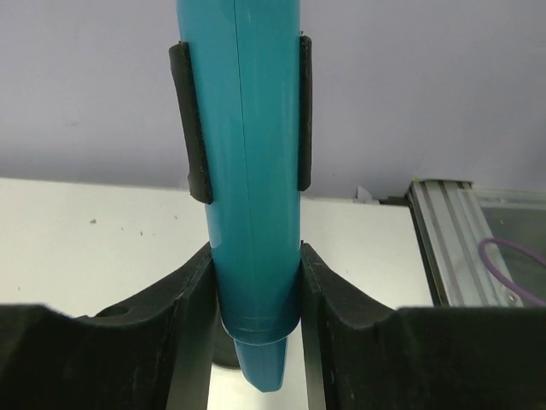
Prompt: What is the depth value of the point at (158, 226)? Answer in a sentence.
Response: Measured from the camera, the point at (158, 226) is 43.2 centimeters away.

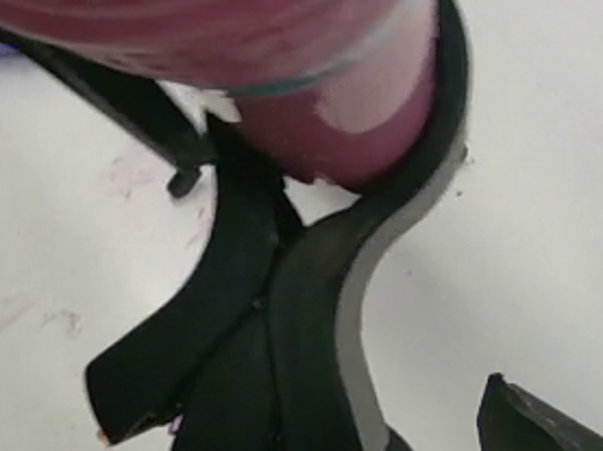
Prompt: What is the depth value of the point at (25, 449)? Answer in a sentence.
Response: Measured from the camera, the point at (25, 449) is 45.3 centimeters away.

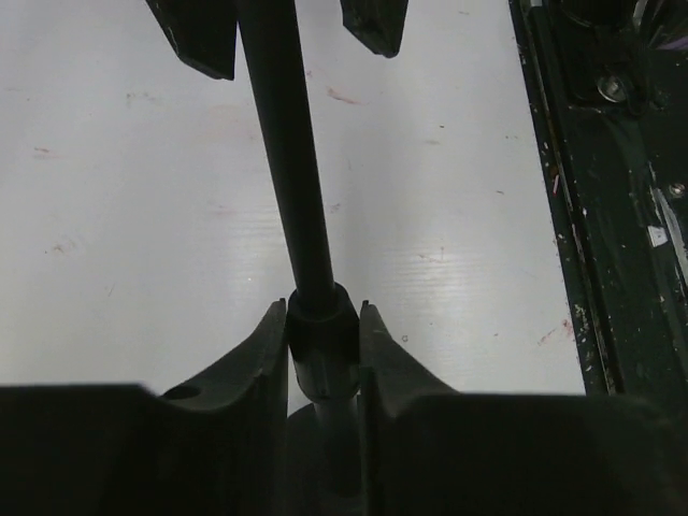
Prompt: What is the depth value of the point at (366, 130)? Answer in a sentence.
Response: Measured from the camera, the point at (366, 130) is 33.3 centimeters away.

